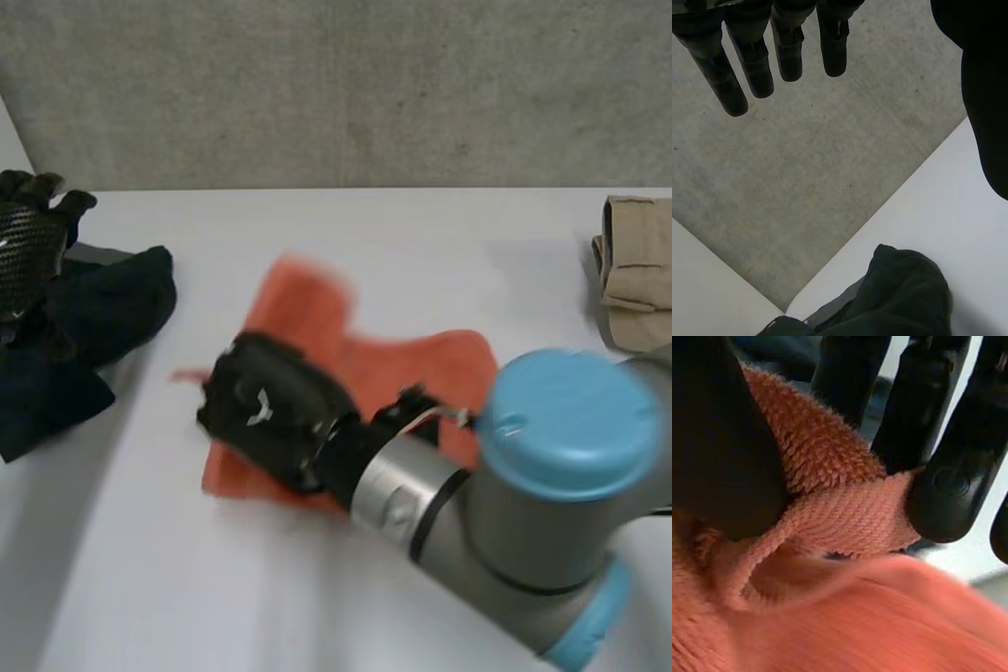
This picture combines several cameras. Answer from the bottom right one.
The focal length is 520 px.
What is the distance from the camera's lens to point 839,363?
0.463ft

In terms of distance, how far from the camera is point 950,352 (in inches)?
5.38

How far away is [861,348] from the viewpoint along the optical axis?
0.464ft

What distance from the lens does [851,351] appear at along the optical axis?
14.1cm

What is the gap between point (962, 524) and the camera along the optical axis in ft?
0.397

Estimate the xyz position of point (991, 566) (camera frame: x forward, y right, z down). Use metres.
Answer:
(0.875, 0.264, 0.110)

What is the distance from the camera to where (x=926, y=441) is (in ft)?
0.452

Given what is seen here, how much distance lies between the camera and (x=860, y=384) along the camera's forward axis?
143 millimetres

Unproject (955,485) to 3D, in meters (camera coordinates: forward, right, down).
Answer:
(0.119, 0.027, -0.004)

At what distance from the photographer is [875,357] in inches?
5.73

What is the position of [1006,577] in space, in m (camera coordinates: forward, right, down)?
(0.886, 0.294, 0.130)

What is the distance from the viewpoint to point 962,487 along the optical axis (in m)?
0.119
